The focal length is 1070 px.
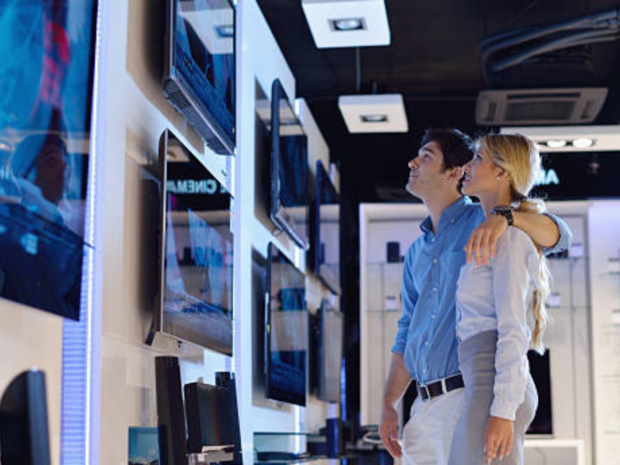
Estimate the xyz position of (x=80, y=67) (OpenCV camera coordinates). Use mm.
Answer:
(-514, -369, 2387)

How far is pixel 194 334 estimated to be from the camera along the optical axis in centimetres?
317

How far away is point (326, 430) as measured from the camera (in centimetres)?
615

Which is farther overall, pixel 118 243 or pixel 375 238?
pixel 375 238

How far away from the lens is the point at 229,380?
3.19 metres

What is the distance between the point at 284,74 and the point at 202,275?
2.58 m

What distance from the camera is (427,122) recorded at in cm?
799

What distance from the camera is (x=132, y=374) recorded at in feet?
9.13

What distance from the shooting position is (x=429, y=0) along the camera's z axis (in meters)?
6.50

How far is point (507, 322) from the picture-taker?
2529 millimetres

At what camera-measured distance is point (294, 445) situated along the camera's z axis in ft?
16.7

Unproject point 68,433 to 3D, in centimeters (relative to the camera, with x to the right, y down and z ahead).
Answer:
(-54, 45, 241)

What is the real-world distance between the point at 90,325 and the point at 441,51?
17.3ft

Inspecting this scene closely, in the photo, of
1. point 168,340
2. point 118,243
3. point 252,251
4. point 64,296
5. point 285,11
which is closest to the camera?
point 64,296

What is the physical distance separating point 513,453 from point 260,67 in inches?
107

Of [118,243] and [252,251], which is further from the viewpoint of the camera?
[252,251]

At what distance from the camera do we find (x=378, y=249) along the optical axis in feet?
28.8

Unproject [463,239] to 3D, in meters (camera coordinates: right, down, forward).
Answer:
(0.43, 0.02, 3.01)

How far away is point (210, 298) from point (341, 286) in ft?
14.3

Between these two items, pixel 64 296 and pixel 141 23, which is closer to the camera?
pixel 64 296

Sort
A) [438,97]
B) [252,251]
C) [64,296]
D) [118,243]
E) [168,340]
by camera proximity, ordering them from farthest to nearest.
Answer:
[438,97] → [252,251] → [168,340] → [118,243] → [64,296]

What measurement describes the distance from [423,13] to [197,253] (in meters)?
3.90

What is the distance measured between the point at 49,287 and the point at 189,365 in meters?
1.25
